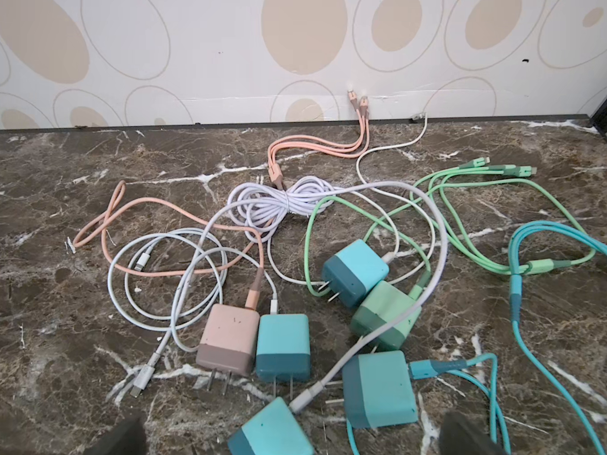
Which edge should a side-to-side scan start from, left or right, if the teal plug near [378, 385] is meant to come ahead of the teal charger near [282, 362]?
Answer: right
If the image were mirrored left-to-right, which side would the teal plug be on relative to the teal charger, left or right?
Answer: left
